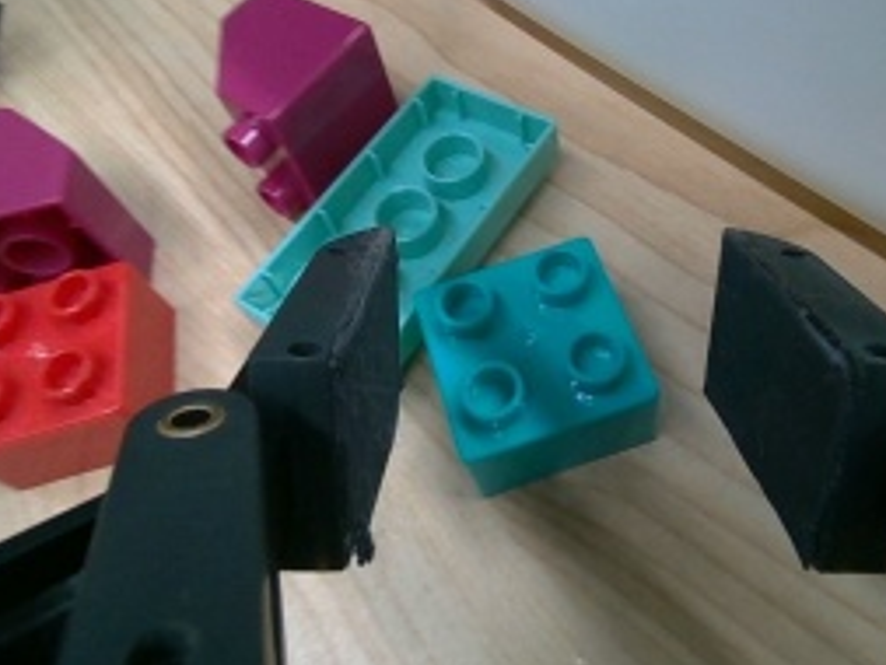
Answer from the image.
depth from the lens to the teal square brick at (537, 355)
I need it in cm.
about 11.9 cm

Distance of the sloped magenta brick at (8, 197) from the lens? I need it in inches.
about 5.4 in

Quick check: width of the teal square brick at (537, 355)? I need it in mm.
about 32 mm

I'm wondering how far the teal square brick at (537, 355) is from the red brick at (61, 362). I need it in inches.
about 3.2 in

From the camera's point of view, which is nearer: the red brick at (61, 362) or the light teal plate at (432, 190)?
the red brick

